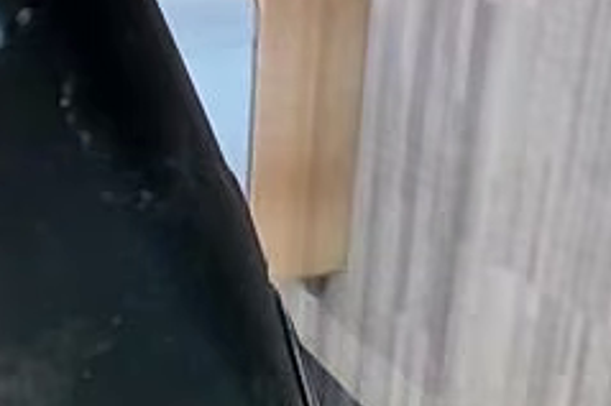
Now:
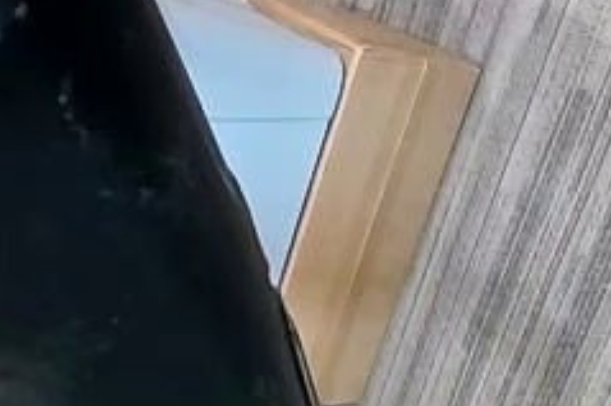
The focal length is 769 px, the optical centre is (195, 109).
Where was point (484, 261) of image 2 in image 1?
[401, 128]
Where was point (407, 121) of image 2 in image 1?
[320, 30]
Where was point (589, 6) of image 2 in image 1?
out of view
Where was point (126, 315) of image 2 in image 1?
on the gripper
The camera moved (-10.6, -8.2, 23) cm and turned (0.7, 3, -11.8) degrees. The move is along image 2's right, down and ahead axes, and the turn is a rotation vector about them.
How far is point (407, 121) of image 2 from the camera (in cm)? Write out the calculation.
Match in image 1: (320, 30)
Lens distortion: small
Corrected for the turn = (320, 30) rotated by (-0.7, -3, 11.8) degrees = (292, 63)
Parallax in x = 292 - 407 = -115 px
Pixels from centre = 292 - 195 = 97 px
Depth = (focal length * move right - pixels from centre * move ahead) / parallax = (769 * (-10.6) - 97 * 23) / (-115) = (-8151.4 - 2231) / (-115) = -10382.4 / (-115) = 90.3 cm
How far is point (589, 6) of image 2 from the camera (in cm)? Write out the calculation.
Match in image 1: out of view, so can't triangulate
Depth by eye: about 80.1 cm
